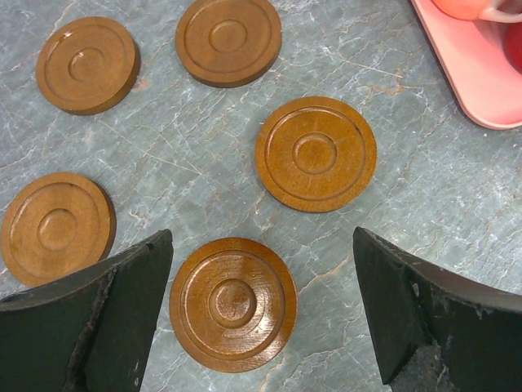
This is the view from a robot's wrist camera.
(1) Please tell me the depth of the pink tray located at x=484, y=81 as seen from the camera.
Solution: 29.5 centimetres.
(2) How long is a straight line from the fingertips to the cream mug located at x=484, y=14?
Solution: 30.8 centimetres.
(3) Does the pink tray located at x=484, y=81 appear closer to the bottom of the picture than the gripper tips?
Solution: No.
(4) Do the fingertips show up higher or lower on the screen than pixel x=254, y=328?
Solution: Higher.
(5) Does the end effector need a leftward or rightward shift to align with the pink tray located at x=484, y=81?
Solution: Right.
